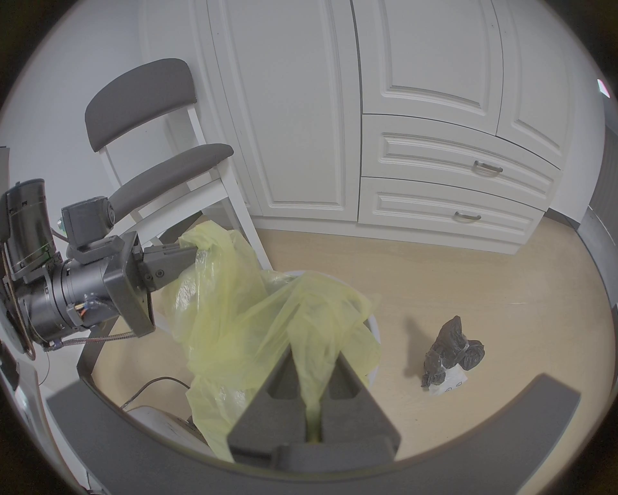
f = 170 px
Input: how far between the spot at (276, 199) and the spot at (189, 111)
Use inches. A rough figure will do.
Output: approx 18 in
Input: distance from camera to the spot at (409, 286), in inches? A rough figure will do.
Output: Roughly 19 in.
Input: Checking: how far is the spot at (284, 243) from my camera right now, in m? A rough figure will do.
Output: About 0.70 m.
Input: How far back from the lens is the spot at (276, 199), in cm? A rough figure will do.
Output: Maybe 64 cm.
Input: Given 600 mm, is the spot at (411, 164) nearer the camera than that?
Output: yes
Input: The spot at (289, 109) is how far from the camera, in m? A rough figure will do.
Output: Approximately 0.39 m.
